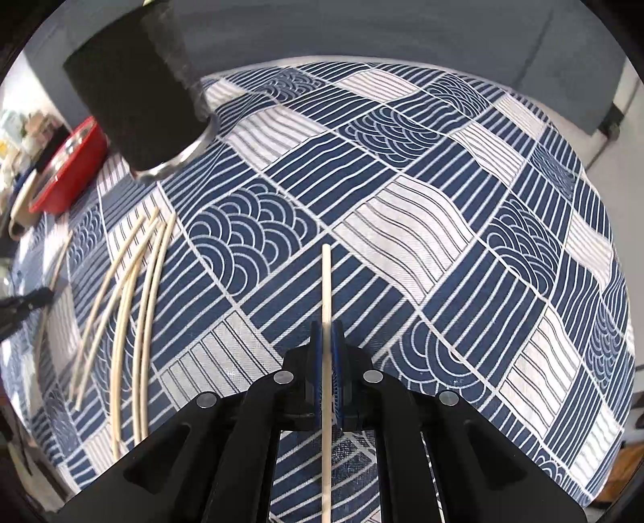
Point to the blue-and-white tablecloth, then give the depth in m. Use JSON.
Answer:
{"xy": [463, 241], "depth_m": 0.146}

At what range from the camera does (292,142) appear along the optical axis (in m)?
0.190

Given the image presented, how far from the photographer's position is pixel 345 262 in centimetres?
14.7

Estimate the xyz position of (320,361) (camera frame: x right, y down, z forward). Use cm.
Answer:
(-0.1, 3.6, 9.1)

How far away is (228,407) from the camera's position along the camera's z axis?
6.7cm

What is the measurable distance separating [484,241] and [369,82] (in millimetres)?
225

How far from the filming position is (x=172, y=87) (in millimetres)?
133

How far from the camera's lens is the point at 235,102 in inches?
9.08

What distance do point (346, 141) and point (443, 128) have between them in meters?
0.102

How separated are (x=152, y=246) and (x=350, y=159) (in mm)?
170

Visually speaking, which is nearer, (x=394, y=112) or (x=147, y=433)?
(x=147, y=433)

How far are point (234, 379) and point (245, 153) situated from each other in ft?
0.572

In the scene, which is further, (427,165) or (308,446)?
(427,165)

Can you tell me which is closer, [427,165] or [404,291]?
[404,291]

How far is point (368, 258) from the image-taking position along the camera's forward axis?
0.480ft

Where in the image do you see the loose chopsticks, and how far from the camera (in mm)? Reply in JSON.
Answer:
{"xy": [133, 290], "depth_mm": 148}

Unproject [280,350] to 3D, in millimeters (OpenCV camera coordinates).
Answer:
(-23, 45, 130)

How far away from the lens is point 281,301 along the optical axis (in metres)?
0.140

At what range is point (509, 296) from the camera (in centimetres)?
12.9
